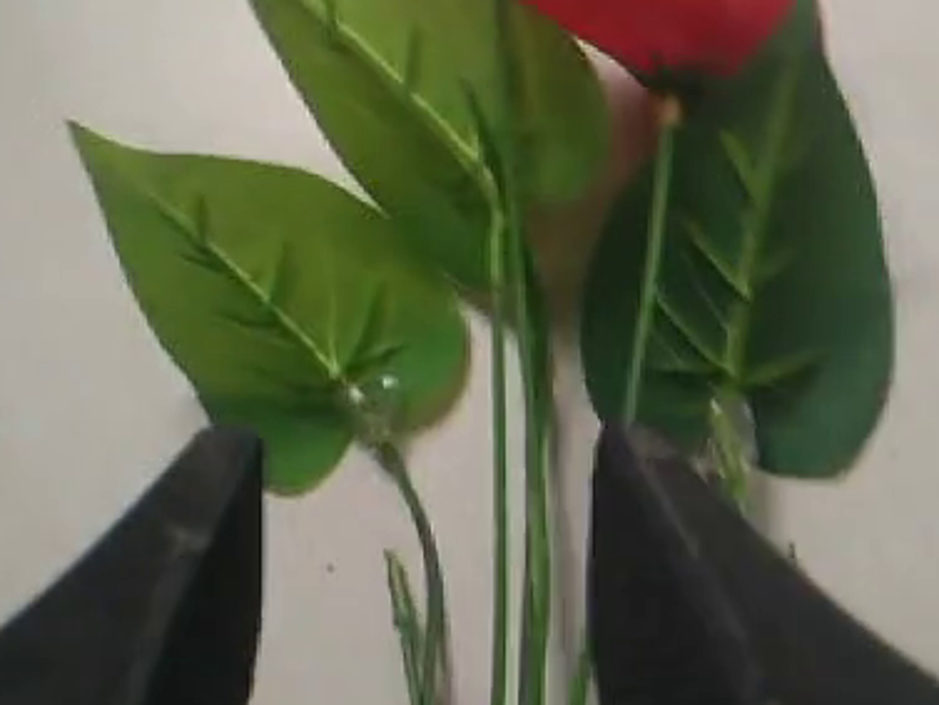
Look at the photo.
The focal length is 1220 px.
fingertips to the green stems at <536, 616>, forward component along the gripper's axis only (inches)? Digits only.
5.2
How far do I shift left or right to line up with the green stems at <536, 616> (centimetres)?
2.6 right
